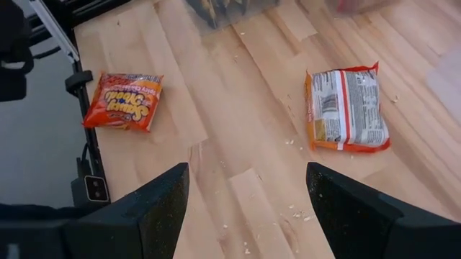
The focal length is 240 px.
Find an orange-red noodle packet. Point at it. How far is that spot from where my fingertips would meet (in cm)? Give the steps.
Where the fingertips would meet: pixel (251, 170), depth ≈ 10.9 cm
Orange-red noodle packet: pixel (127, 93), depth ≈ 41.4 cm
Ahead = object depth - fingertip depth = 41.4 - 10.9 = 30.5 cm
Right of the fingertips ≈ -19.0 cm
Down from the fingertips ≈ -8.5 cm
Straight-line distance = sqrt(ahead^2 + right^2 + down^2) = sqrt(30.5^2 + (-19.0)^2 + (-8.5)^2) = 36.9 cm
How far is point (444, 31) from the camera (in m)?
0.414
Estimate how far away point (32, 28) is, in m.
0.564
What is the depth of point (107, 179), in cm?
41.4
